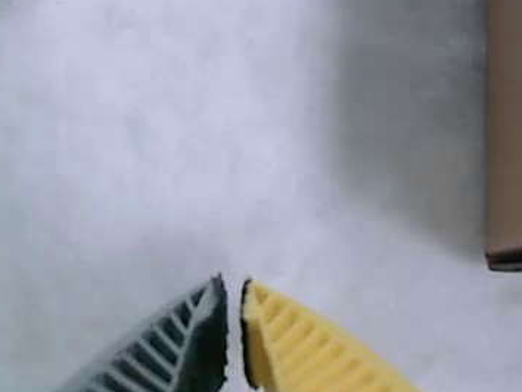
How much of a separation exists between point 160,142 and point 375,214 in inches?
1.98

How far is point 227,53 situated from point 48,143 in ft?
0.150

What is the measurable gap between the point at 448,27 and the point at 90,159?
0.085 m

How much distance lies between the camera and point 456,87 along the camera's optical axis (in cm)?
14.4

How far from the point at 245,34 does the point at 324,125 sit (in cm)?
2.7

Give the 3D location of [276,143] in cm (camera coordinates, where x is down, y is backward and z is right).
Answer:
(-1.1, -14.6, 0.3)

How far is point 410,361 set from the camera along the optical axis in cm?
14.8

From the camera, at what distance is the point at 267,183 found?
0.146 metres

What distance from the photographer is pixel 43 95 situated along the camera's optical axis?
5.97 inches

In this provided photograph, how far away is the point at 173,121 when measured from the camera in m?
0.150

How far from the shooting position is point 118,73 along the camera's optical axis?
15.1 cm

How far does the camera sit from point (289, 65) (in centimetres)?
14.6

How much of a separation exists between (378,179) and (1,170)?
8.5cm

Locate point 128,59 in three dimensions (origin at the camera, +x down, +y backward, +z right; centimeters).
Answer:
(-3.1, -15.0, -3.0)

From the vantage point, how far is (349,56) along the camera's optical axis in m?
0.145

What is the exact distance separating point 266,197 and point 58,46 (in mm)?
57

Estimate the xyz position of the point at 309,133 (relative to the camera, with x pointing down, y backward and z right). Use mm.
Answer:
(-14, -146, 10)

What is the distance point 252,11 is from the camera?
146mm
